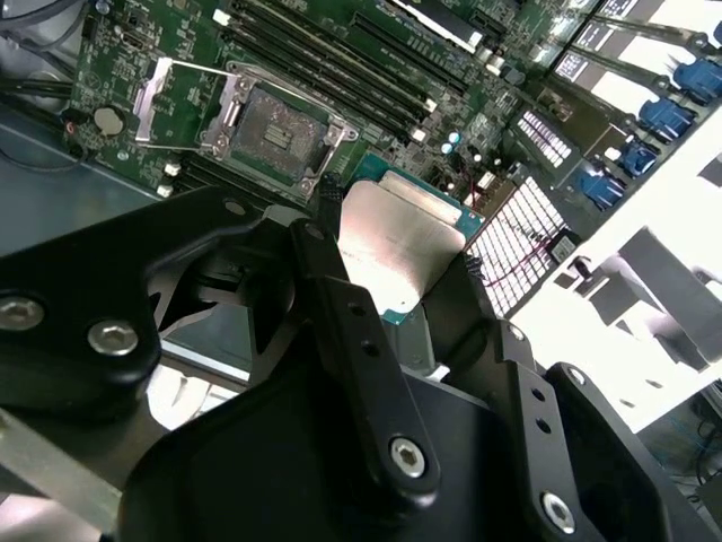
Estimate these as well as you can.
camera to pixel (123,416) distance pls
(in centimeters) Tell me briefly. Somewhere near 6.4 centimetres.
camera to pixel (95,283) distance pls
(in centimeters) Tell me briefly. Somewhere near 7.0 centimetres.
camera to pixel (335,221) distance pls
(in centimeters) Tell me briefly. Somewhere near 12.4 centimetres.
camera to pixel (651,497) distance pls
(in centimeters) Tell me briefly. Somewhere near 8.1 centimetres.
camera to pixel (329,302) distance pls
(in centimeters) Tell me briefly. Somewhere near 8.5 centimetres.
